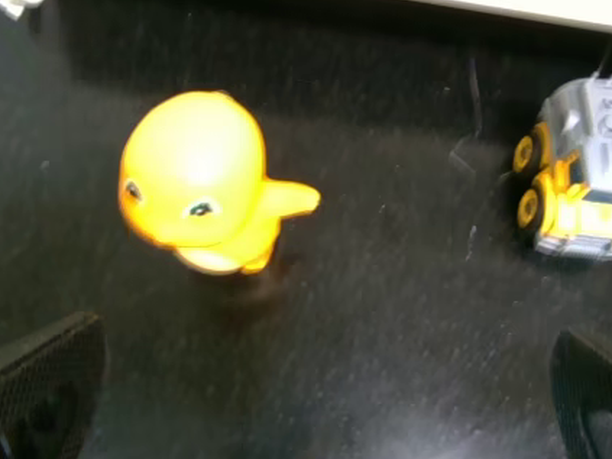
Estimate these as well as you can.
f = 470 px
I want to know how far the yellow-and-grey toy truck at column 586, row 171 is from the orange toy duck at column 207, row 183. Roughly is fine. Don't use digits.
Twenty-two centimetres.

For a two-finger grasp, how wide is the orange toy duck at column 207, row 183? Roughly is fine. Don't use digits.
Seven centimetres.

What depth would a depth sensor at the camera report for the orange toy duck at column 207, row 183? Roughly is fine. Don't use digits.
Nineteen centimetres.

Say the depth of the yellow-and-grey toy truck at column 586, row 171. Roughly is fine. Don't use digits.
Twenty-seven centimetres.

